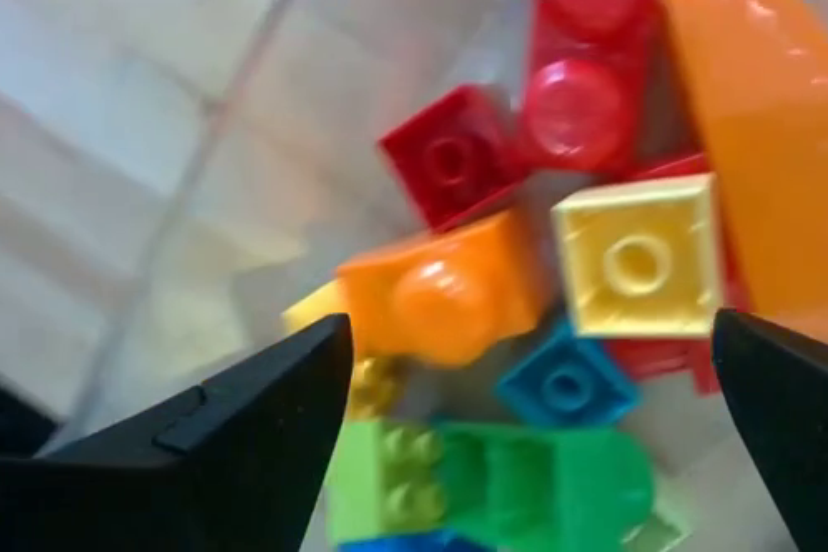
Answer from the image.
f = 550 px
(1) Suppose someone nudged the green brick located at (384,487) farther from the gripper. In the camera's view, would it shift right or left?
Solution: left
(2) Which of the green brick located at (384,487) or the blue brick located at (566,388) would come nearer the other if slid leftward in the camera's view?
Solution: the blue brick
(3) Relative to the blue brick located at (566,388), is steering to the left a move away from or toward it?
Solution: away from
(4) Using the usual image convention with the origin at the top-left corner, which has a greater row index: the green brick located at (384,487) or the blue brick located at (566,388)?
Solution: the green brick
